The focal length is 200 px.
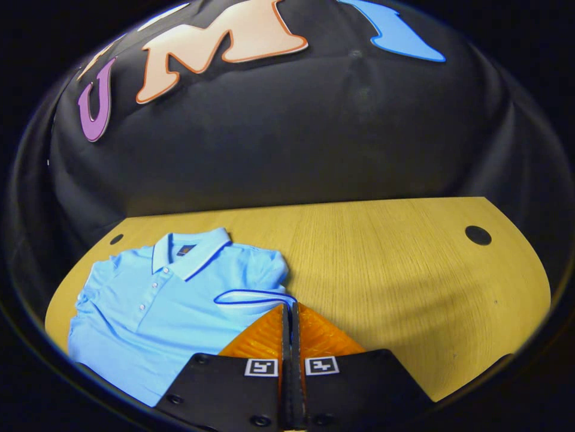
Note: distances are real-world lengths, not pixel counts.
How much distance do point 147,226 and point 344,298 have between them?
521mm

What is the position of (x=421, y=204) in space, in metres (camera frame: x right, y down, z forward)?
(0.267, -0.027, 0.314)

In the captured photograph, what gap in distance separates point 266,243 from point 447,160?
396mm

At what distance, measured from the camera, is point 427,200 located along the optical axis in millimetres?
325

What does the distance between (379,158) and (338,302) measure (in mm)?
272

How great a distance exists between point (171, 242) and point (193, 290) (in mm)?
158

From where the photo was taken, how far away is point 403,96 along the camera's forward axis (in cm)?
21.3

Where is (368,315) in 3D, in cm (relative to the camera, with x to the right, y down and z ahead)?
(8.2, 11.4, 15.6)

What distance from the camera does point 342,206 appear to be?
36.0 cm

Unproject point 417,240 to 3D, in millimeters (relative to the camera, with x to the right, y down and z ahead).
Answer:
(194, 40, 236)

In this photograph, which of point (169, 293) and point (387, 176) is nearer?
point (169, 293)

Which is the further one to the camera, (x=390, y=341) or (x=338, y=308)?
(x=338, y=308)

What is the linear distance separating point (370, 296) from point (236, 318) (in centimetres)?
14.4

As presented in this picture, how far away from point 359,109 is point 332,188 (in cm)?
17.5

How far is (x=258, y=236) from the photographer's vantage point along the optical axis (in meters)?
0.316

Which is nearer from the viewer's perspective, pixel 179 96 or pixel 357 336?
pixel 357 336

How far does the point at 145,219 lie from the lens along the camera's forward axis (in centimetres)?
47.5

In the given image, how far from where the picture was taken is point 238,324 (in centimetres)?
16.5

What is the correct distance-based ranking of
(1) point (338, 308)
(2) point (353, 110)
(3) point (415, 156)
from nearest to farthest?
(1) point (338, 308), (2) point (353, 110), (3) point (415, 156)

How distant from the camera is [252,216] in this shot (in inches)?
15.10

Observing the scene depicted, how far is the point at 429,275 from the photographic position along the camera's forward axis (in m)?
0.177

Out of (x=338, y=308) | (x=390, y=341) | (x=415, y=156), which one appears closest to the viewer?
(x=390, y=341)

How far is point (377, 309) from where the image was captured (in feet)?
0.523
